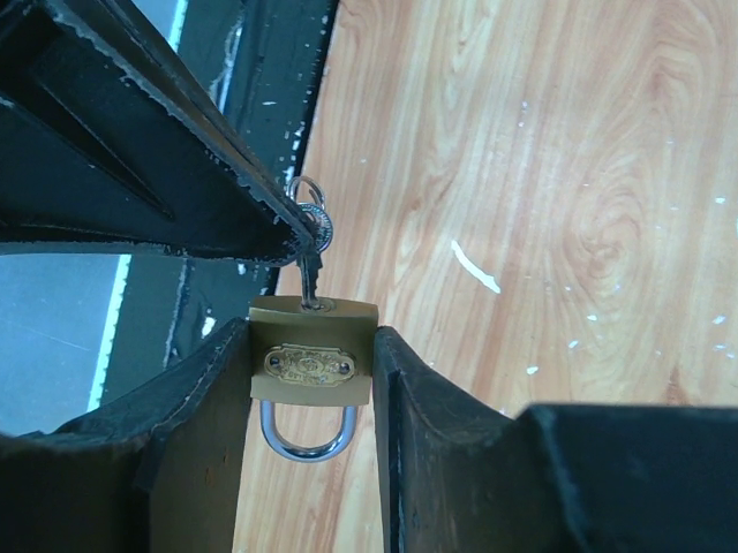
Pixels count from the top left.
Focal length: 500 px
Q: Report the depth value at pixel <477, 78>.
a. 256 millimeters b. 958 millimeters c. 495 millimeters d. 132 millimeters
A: a
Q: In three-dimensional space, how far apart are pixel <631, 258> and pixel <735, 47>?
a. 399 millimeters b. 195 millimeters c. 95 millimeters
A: c
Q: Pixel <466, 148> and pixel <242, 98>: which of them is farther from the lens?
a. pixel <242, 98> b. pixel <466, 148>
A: a
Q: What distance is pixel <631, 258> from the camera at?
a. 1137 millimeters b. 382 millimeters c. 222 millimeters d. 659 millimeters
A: c
